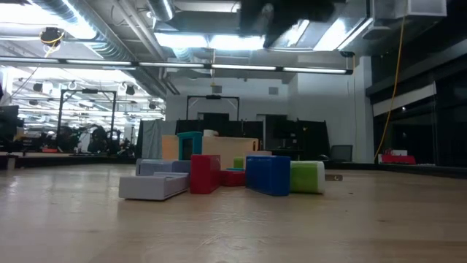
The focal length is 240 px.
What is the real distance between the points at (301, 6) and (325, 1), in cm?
4.0
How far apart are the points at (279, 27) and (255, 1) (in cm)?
5.7
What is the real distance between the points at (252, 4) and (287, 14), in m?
0.061
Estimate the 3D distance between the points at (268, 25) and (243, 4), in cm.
5.5
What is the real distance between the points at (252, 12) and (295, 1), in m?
0.072
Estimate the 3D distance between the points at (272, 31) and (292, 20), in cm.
2.6
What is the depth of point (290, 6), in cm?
29.3
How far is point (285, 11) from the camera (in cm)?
29.6
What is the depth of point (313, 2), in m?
0.322
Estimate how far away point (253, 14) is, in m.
0.258
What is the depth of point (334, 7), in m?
0.314
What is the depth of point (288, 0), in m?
0.298
